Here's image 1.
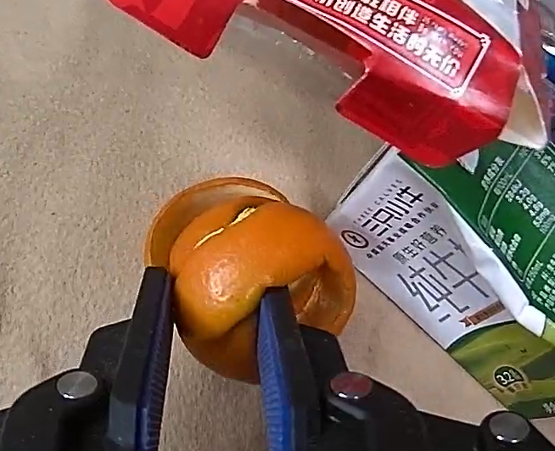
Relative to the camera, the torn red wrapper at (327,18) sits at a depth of 9.0 centimetres.
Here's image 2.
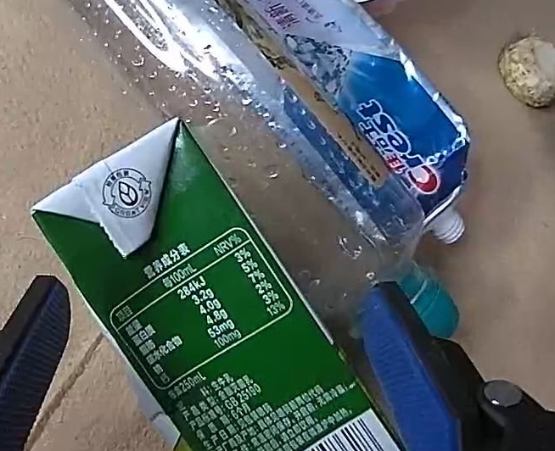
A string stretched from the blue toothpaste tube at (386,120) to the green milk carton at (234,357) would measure 11.0 centimetres.
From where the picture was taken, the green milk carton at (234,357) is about 11.4 centimetres away.
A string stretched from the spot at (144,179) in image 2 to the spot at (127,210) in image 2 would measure 0.8 centimetres.
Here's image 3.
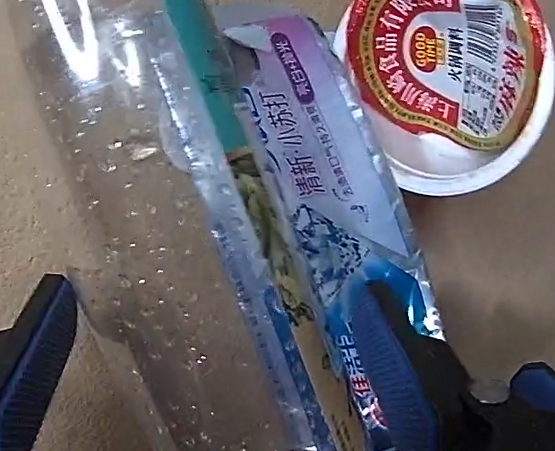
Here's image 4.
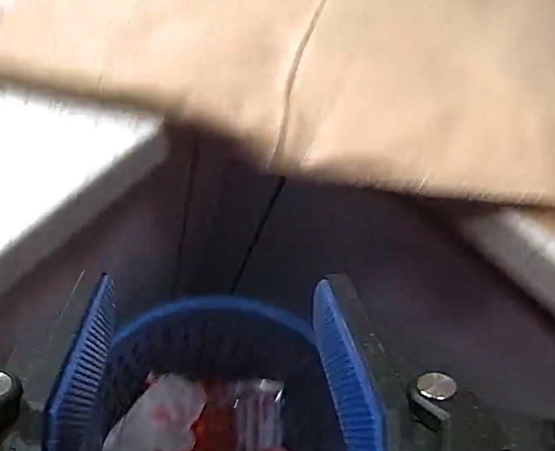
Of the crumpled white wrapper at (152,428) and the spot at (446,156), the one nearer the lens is the spot at (446,156).
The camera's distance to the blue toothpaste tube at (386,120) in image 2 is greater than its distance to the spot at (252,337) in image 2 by 7.1 centimetres.
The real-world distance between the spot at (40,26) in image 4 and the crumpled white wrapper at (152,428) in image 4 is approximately 39.7 centimetres.
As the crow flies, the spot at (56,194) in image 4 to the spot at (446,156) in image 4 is 17.7 centimetres.
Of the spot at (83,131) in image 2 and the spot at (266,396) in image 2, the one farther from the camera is the spot at (83,131) in image 2.
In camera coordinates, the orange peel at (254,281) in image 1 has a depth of 11.2 centimetres.
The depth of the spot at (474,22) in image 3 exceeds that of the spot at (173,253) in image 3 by 4.6 centimetres.
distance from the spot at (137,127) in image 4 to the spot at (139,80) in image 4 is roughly 2.1 centimetres
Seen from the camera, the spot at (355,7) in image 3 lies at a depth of 15.9 centimetres.
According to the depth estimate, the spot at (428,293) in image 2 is 15.7 centimetres from the camera.
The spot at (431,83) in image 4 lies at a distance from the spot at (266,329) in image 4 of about 28.6 centimetres.
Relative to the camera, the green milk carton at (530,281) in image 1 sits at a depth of 12.8 centimetres.
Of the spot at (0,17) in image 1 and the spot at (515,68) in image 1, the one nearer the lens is the spot at (515,68) in image 1.
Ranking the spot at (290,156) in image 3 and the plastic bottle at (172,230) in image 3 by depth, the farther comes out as the spot at (290,156) in image 3.
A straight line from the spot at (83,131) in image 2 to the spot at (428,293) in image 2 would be 12.8 centimetres long.
